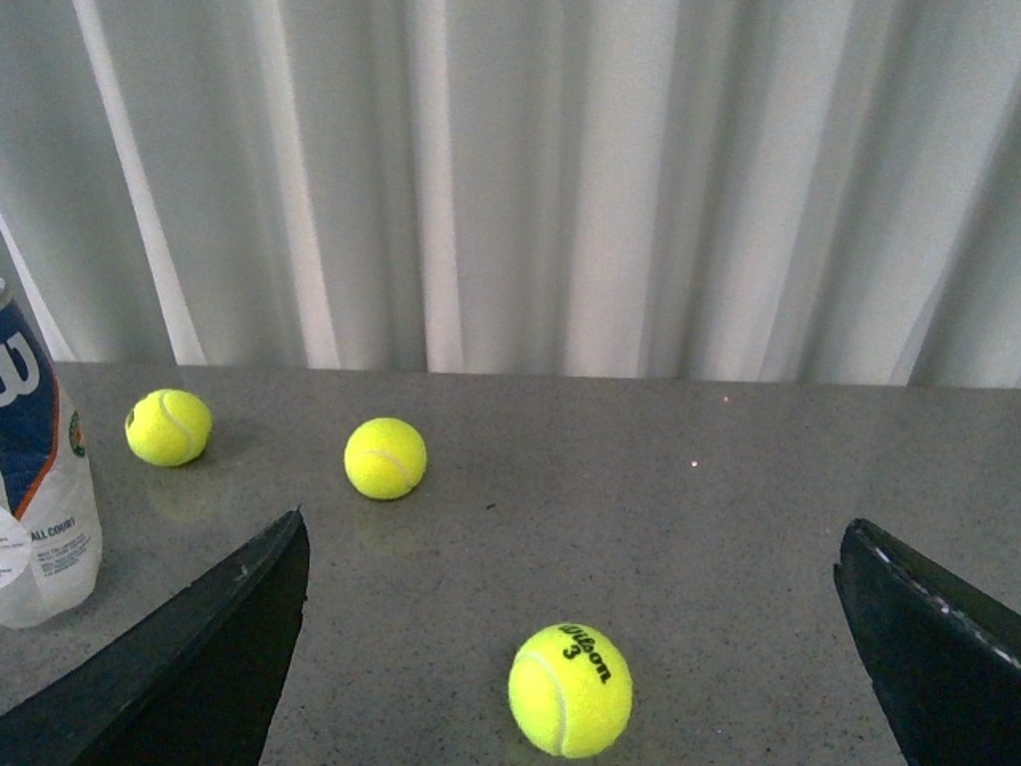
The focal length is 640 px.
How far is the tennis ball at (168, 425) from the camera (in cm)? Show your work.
Actual size ≈ 6.7 cm
Edges: (168, 390), (168, 466)
Apparent size = 466 - 390 = 76 px
Depth = focal length × actual size / apparent size = 640 × 6.7 / 76 = 56.4 cm
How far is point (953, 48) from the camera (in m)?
0.568
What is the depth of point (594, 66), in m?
0.578
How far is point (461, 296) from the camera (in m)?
0.672
